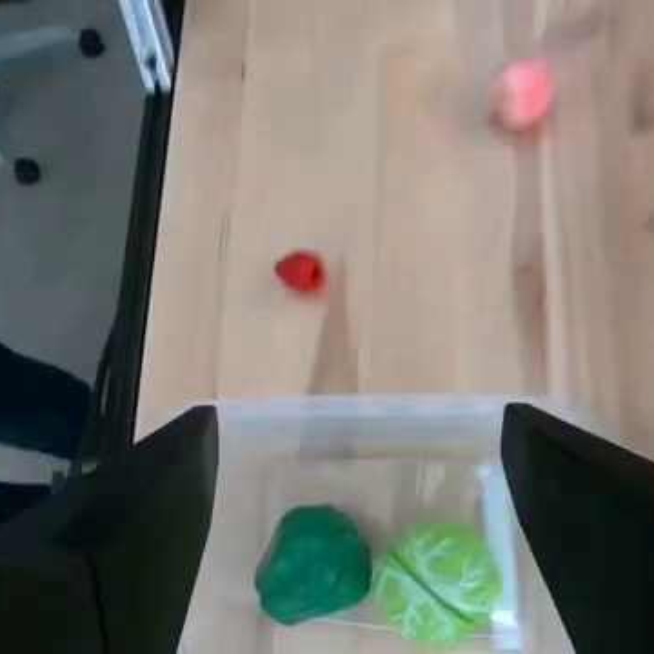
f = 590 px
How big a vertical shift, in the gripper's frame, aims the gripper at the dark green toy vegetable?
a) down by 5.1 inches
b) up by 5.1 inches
a) down by 5.1 inches

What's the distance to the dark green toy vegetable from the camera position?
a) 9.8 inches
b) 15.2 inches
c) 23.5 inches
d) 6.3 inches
a) 9.8 inches

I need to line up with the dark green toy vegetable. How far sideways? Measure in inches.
left by 0.4 inches

